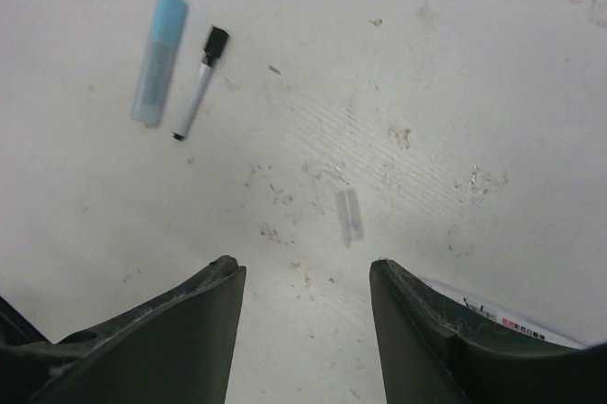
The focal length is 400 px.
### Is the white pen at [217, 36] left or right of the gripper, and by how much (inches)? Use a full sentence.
Compared with the fingertips, the white pen at [217, 36] sits off to the side by 3.1 in left.

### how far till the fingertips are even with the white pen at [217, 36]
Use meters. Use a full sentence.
In the pointing direction, the distance still to close between the jaws and the white pen at [217, 36] is 0.257 m.

